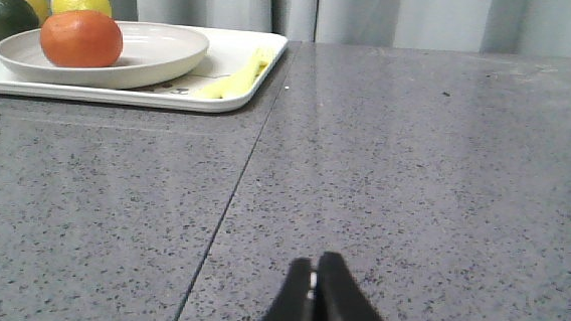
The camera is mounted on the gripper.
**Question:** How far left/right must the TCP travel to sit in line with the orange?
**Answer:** Left: 21.8 centimetres.

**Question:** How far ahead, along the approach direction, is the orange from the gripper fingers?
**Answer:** Roughly 38.1 centimetres.

